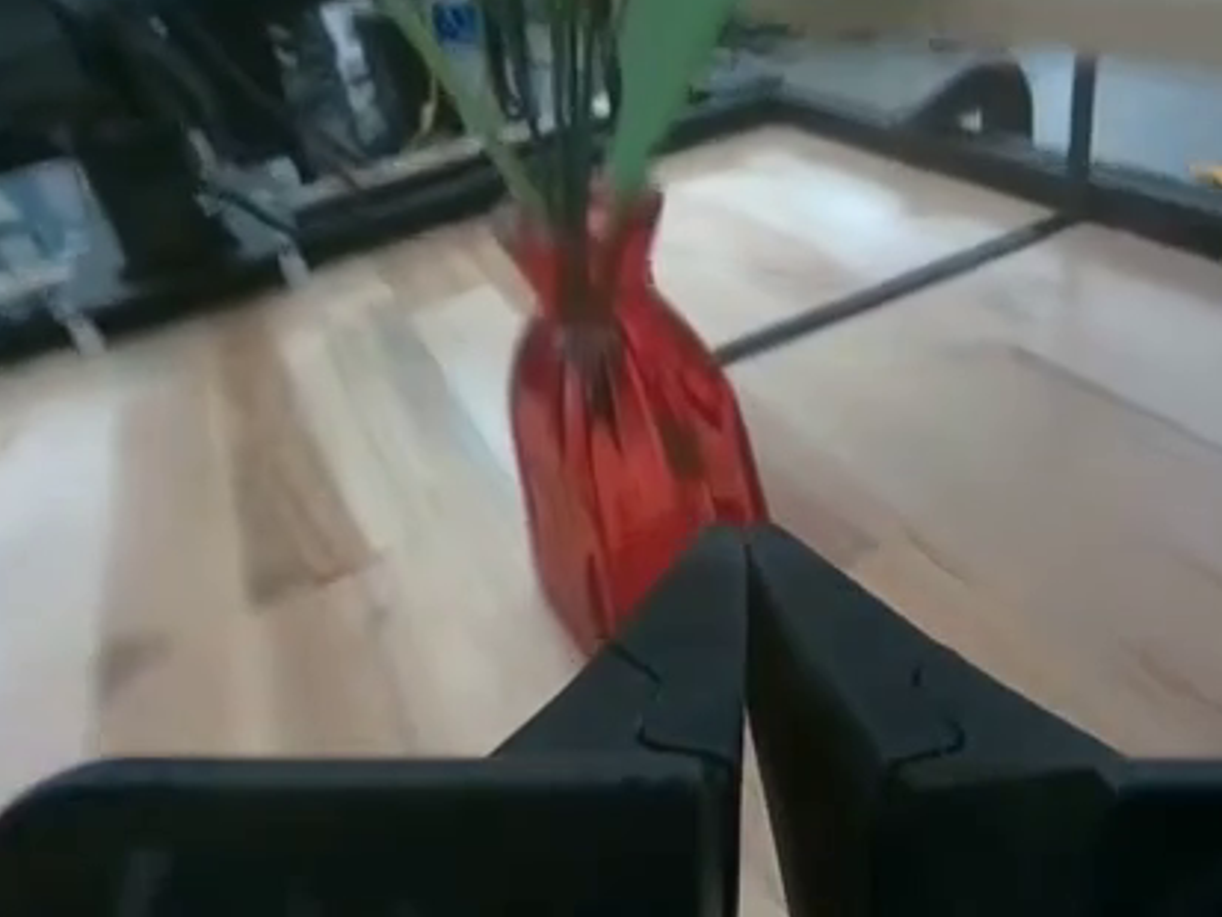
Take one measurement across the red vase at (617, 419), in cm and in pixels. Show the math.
Real size ~ 5.3 cm
Edges: (516, 446), (728, 390)
Apparent size = sqrt((728 - 516)**2 + (446 - 390)**2) = 219 px
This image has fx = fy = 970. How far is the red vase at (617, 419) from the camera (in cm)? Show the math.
Depth = focal length * real size / apparent size = 970 * 5.3 / 219 = 23.5 cm
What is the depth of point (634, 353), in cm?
21.5
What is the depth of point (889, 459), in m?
0.292
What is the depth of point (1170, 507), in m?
0.252
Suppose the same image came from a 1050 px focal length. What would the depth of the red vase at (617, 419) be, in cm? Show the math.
Depth = focal length * real size / apparent size = 1050 * 5.3 / 219 = 25.4 cm
